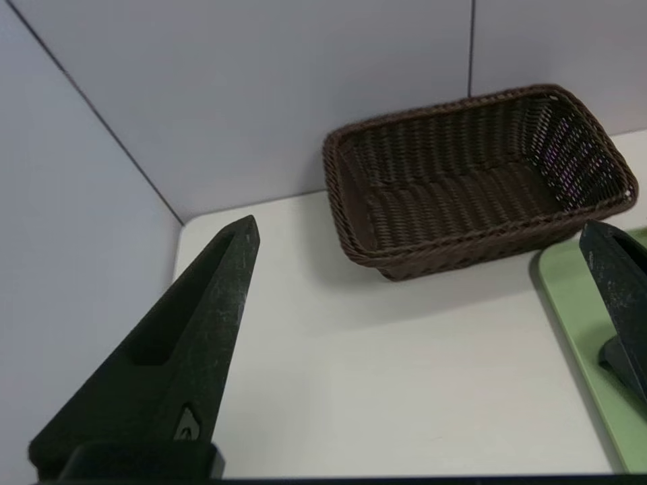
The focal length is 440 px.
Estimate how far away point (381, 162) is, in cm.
53.8
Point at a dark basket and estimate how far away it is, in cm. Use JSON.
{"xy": [476, 182], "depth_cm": 56.0}
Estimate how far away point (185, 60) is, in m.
0.428
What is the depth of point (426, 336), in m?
0.456
